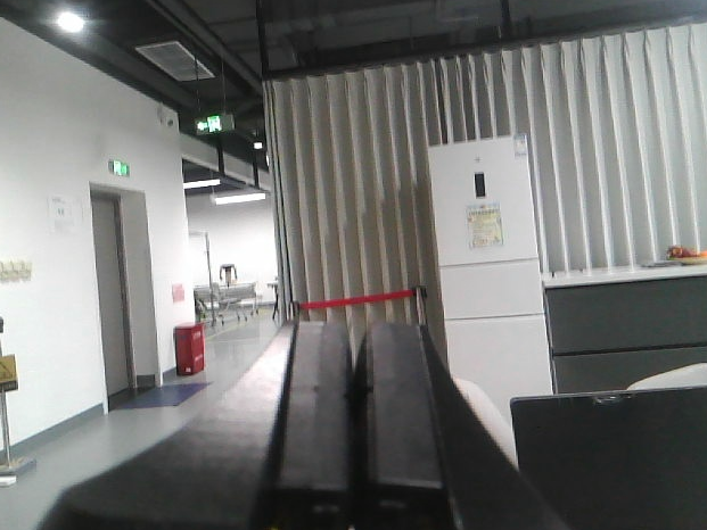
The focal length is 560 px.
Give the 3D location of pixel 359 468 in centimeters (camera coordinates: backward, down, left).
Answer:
(-7.6, 2.7, -0.1)

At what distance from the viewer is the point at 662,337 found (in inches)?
130.71

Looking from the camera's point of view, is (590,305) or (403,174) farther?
(403,174)

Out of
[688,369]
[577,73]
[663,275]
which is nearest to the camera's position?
[688,369]

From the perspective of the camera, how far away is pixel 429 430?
0.082 m

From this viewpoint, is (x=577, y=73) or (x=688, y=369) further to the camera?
(x=577, y=73)

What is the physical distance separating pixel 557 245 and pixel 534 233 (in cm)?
81.1

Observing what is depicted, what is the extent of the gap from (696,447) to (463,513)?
926mm

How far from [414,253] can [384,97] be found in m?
1.192

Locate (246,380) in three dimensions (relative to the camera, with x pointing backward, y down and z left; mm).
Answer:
(-92, 19, 17)

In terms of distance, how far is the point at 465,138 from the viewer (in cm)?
406.3

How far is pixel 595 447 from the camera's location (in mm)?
840

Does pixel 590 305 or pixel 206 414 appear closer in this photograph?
pixel 206 414

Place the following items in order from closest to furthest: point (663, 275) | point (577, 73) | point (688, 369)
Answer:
1. point (688, 369)
2. point (663, 275)
3. point (577, 73)

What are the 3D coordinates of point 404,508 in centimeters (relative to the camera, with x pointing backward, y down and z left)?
(-7.1, 3.0, -0.6)

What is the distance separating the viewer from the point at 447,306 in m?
3.412

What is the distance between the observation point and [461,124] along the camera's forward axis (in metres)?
4.064

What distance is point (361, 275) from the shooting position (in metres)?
4.233

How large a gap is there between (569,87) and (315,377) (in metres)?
4.324

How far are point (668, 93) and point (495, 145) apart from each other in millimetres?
1489

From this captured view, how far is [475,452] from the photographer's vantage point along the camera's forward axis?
0.079m

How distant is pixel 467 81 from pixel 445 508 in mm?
4285

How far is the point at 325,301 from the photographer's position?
4.257m
